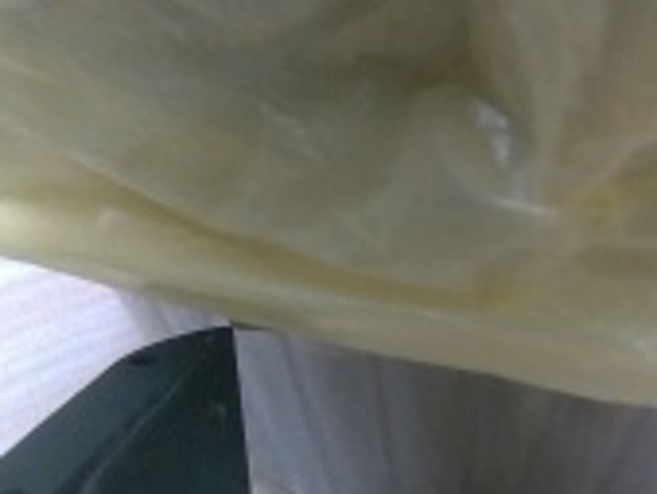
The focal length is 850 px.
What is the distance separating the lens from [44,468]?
7.2cm

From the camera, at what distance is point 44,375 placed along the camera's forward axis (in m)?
0.177

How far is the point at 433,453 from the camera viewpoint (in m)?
0.101

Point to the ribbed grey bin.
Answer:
(518, 464)

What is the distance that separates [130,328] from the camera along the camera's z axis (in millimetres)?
181
